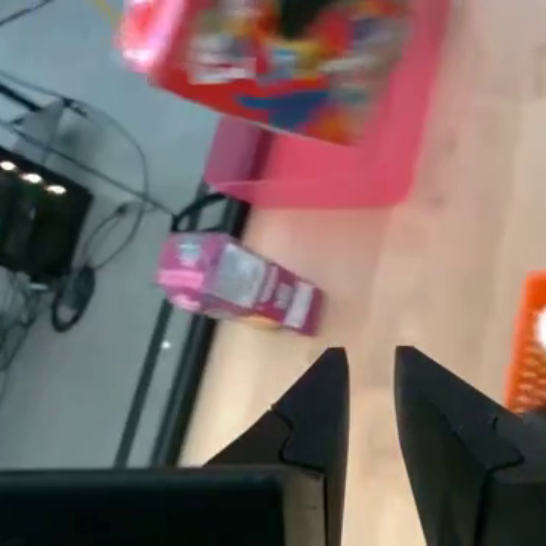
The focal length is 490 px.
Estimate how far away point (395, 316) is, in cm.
37.7
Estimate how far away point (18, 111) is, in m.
2.965
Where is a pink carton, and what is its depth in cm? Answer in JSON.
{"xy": [237, 285], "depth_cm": 33.4}
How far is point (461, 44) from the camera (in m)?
0.420
